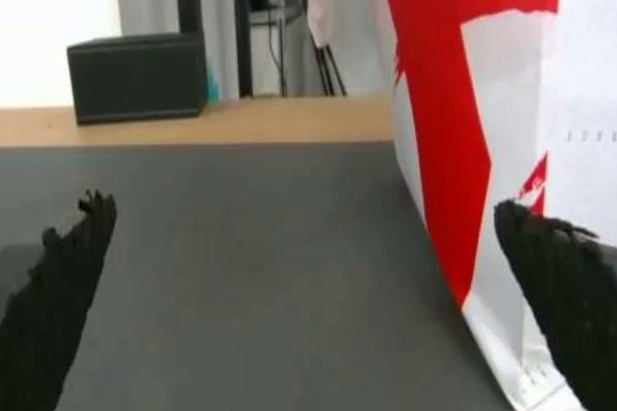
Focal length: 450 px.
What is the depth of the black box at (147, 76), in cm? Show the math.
True size ≈ 21.3 cm
Edge pixels: (72, 83), (205, 72)
Size in pixels = sqrt((205 - 72)^2 + (83 - 72)^2) = 133 px
Distance = focal length * true size / size in pixels = 450 * 21.3 / 133 = 72.1 cm
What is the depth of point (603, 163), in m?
0.18
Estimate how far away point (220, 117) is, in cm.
72.6
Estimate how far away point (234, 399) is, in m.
0.24
